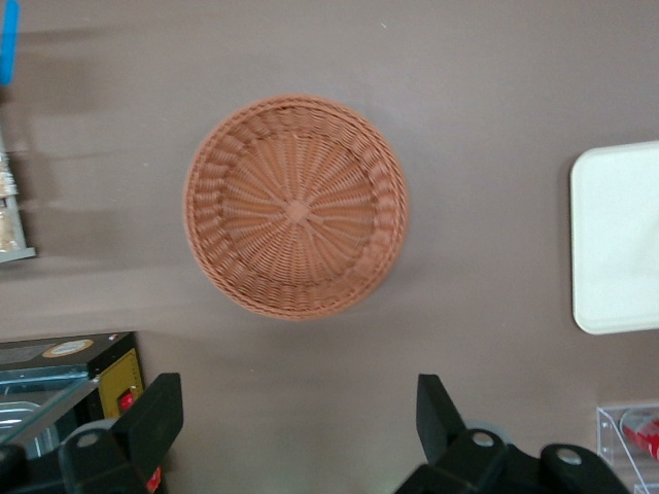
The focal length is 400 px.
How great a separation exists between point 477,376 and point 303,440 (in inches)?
11.51

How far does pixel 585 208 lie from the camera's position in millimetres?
560

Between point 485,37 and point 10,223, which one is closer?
point 485,37

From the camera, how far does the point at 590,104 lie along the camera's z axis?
1.772 feet

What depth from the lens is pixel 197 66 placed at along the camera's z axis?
1.799 ft

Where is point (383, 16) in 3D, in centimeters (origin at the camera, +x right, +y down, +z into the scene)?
(6.8, -31.5, 53.1)

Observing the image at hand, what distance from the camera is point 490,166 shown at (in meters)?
0.558

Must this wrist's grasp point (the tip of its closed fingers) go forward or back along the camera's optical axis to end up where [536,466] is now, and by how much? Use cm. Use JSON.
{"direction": "back", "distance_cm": 6.4}

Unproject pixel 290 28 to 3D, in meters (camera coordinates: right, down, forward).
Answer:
(-0.056, -0.303, 0.537)

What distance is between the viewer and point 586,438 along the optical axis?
2.030ft

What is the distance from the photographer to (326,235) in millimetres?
569

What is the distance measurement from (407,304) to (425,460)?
0.262m

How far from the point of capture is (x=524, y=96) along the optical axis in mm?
541

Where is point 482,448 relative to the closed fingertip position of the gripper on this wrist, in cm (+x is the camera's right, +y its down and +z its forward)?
(5.0, -0.3, -6.3)

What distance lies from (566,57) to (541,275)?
0.299 m

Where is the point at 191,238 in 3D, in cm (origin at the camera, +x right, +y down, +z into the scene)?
(-18.7, -1.9, 52.7)

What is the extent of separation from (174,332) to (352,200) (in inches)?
13.39

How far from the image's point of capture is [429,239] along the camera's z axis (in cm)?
57.7

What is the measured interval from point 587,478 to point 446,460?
0.099ft

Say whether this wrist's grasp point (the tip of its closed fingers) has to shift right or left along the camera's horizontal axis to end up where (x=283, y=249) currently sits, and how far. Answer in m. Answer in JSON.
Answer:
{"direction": "left", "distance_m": 0.057}

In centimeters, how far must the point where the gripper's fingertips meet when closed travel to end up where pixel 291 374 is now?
47.8

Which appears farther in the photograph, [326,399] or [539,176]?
[326,399]

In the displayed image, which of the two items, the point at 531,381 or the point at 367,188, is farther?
the point at 531,381

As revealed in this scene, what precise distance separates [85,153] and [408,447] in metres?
0.660

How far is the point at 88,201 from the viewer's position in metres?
0.584
